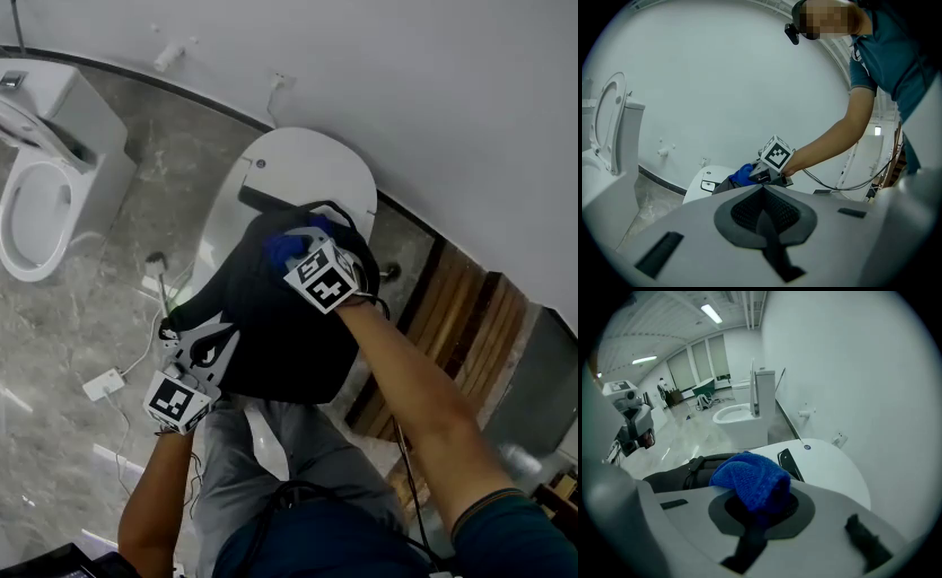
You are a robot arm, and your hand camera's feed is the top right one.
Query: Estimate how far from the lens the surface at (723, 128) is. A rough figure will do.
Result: 61 centimeters, roughly.
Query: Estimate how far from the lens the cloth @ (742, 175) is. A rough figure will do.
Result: 25 centimeters, roughly.
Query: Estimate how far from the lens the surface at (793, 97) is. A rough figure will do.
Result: 76 centimeters, roughly.
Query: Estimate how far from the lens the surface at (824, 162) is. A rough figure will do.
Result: 111 centimeters, roughly.
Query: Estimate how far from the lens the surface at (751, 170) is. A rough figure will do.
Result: 28 centimeters, roughly.
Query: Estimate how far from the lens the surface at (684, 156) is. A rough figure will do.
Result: 53 centimeters, roughly.
